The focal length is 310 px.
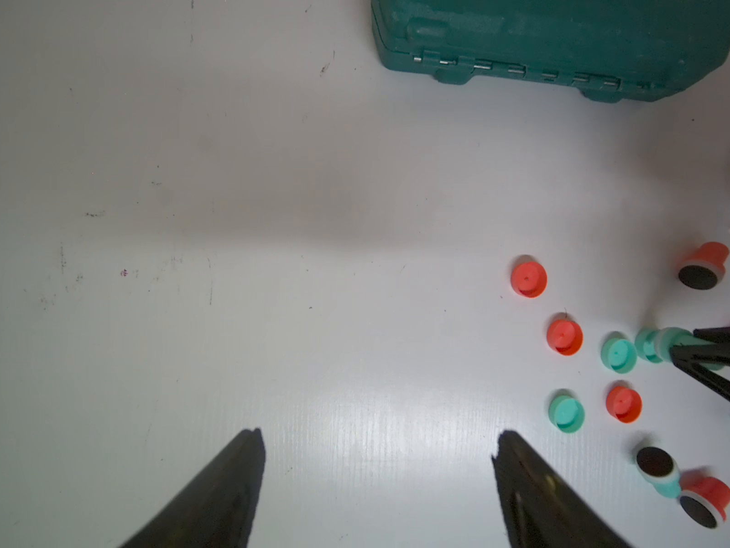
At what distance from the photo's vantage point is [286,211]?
0.740 feet

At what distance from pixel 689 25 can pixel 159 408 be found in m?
0.428

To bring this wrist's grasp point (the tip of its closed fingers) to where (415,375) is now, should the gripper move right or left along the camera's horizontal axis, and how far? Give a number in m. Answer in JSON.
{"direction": "right", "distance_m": 0.035}

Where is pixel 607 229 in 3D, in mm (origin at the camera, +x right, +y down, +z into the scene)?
(201, -34, 242)

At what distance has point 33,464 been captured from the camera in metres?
0.217

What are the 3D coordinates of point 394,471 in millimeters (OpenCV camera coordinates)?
(23, 142, 234)

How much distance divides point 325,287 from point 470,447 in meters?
0.164

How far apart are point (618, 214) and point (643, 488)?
220mm

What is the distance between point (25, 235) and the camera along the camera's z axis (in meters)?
0.215

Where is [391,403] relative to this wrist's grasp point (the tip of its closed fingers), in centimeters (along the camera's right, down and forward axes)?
(1.6, 4.2, 13.8)

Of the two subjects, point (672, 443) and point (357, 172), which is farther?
point (672, 443)

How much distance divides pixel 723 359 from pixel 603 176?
5.86 inches

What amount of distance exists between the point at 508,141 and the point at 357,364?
201mm

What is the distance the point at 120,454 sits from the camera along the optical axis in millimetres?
221

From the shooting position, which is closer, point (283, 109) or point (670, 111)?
point (283, 109)

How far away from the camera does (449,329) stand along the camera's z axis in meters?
0.235

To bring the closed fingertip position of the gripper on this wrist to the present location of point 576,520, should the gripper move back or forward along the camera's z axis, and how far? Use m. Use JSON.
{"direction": "back", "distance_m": 0.035}

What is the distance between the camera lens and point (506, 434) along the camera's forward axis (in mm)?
90

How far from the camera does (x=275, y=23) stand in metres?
0.223

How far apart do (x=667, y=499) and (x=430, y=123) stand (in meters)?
0.360

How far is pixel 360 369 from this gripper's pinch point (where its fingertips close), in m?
0.137

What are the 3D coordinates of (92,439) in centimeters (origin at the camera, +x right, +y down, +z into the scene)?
(-18.7, 10.7, 22.0)

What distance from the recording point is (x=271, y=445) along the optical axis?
22.7 centimetres

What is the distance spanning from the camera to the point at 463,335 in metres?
0.236
